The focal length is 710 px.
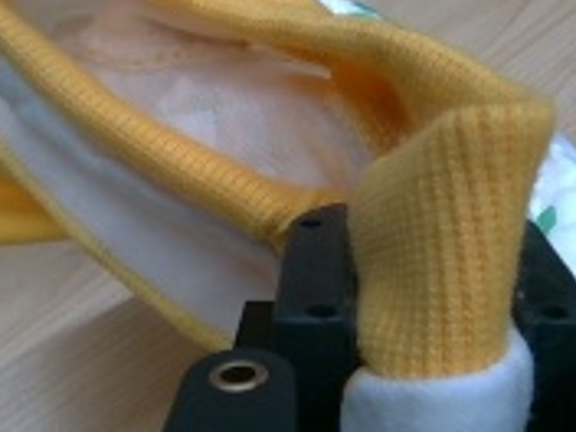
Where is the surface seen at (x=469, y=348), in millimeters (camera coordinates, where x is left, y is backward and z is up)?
(-19, -72, -14)

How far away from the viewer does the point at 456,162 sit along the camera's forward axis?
7.0 cm

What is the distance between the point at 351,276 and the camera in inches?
3.41

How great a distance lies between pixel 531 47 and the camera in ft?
1.10

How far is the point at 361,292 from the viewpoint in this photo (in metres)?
0.08

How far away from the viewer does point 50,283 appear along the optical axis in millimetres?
256

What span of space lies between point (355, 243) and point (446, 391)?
0.03m

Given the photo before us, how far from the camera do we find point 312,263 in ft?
0.29

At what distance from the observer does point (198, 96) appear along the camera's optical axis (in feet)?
0.46

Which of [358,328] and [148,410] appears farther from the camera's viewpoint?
[148,410]

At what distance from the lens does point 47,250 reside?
26.4cm

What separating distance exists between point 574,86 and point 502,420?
28.5 centimetres

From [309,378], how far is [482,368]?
19 mm

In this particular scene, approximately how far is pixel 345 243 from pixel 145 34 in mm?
74

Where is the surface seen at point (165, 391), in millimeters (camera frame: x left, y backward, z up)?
(40, -235, -57)

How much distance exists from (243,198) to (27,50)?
0.05m

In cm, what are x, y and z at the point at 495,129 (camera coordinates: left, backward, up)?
(-2.0, -6.9, 0.9)

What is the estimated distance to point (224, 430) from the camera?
0.209 feet

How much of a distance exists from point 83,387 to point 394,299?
7.14 inches
